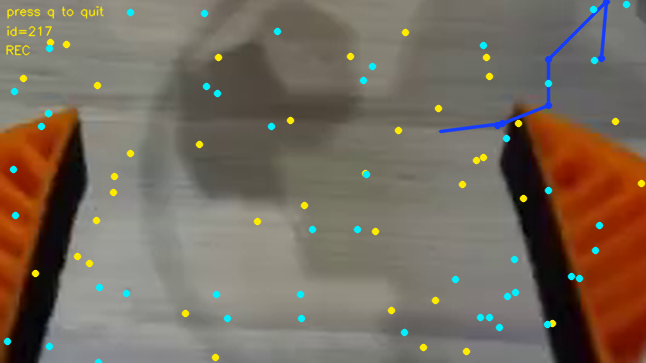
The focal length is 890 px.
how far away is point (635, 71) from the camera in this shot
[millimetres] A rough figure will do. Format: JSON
{"value_mm": 362}
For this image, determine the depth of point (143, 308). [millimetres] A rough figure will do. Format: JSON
{"value_mm": 379}
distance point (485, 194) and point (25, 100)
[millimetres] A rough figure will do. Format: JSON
{"value_mm": 194}
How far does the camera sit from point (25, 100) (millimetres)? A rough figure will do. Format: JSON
{"value_mm": 362}
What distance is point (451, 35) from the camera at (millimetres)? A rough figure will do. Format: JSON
{"value_mm": 358}
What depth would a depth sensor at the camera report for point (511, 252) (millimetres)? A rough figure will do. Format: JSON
{"value_mm": 376}
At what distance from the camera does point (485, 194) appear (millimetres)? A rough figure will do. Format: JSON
{"value_mm": 371}
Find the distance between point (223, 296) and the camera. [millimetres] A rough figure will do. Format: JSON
{"value_mm": 379}
